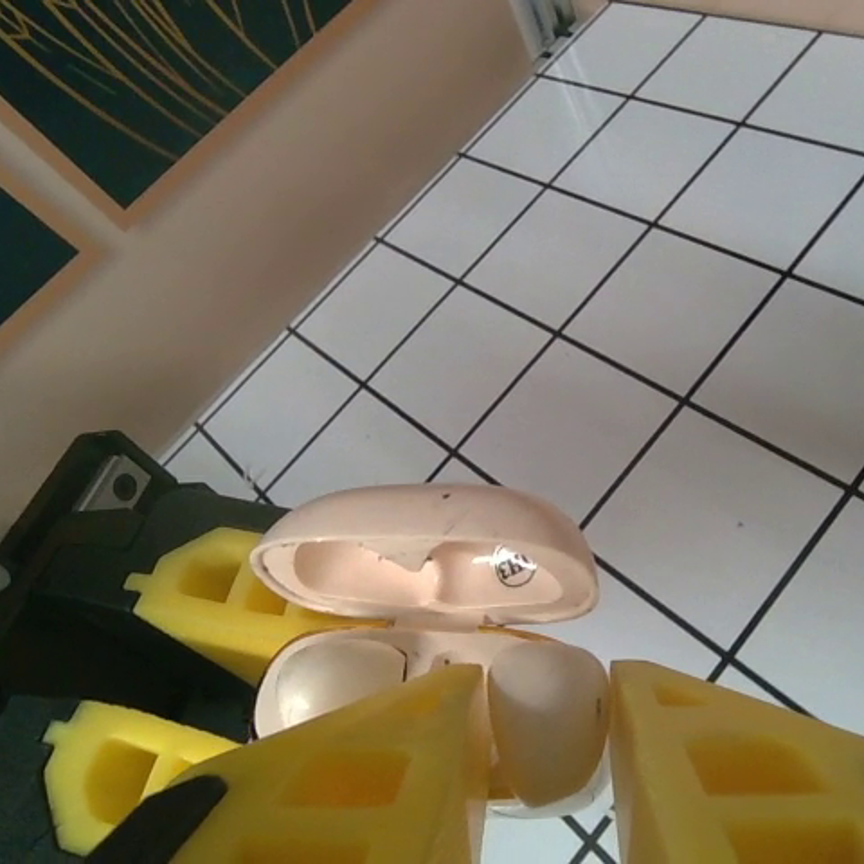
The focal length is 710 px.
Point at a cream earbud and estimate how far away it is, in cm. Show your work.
Position in the image: (548, 688)
Edge pixels: (547, 643), (547, 803)
Apparent size = 803 - 643 = 160 px
Real size ≈ 1.8 cm
Distance = focal length * real size / apparent size = 710 * 1.8 / 160 = 8.0 cm
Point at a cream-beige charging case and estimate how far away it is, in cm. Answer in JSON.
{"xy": [443, 566], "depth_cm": 10.8}
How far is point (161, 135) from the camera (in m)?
0.502
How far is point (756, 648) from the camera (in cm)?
32.0
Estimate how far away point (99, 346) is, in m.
0.534
